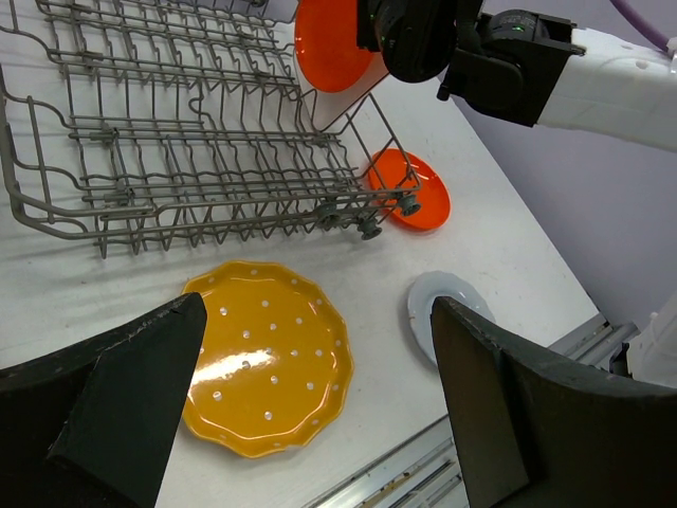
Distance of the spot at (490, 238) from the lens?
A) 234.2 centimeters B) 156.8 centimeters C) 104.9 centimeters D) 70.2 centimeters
D) 70.2 centimeters
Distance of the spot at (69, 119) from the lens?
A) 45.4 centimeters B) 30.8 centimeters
A) 45.4 centimeters
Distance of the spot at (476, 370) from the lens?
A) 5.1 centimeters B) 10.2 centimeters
B) 10.2 centimeters
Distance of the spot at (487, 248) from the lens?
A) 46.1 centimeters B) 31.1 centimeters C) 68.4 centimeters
C) 68.4 centimeters
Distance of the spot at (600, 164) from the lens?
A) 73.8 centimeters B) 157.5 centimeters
A) 73.8 centimeters
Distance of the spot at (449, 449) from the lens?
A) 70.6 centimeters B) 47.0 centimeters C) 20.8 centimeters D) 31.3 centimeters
B) 47.0 centimeters
